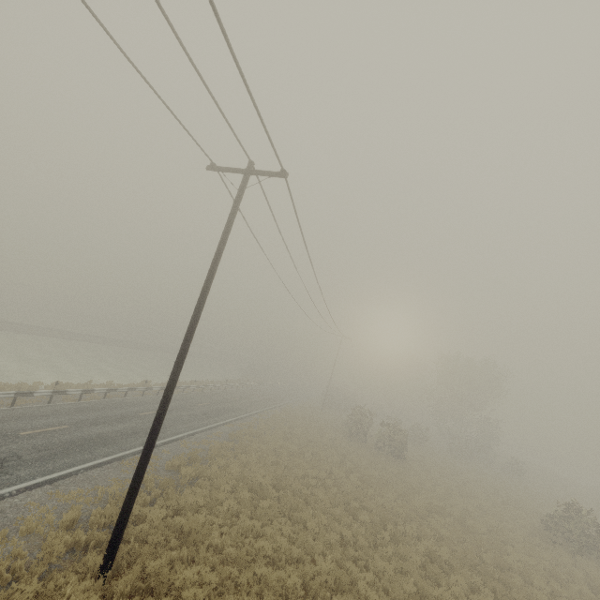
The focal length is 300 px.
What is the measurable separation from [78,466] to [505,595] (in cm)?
1770

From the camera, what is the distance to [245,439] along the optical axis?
69.9 ft

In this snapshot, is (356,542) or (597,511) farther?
(597,511)

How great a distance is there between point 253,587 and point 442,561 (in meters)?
8.74

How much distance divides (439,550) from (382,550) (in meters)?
3.35

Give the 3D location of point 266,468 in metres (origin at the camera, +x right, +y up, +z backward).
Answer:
(-1.94, -9.80, -17.47)

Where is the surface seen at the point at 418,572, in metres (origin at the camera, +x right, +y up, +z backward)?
(4.52, -10.38, -11.44)

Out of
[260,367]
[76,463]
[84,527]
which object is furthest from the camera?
[260,367]

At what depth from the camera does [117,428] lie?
54.8 feet

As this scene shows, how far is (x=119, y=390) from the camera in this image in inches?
898

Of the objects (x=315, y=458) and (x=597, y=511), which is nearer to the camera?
(x=315, y=458)

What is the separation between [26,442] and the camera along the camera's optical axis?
12.6 metres

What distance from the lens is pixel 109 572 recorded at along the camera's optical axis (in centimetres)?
762

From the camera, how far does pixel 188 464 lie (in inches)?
607

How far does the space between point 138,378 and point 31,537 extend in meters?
30.6

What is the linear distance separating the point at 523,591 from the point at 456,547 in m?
2.76

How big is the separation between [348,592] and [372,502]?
26.0 ft

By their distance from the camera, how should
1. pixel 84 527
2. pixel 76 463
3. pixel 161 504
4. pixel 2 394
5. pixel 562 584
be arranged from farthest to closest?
pixel 2 394 → pixel 562 584 → pixel 76 463 → pixel 161 504 → pixel 84 527

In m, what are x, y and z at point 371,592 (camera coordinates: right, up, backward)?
(2.24, -9.13, -9.38)

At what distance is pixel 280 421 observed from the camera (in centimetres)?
3142

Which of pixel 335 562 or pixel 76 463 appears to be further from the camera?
pixel 76 463
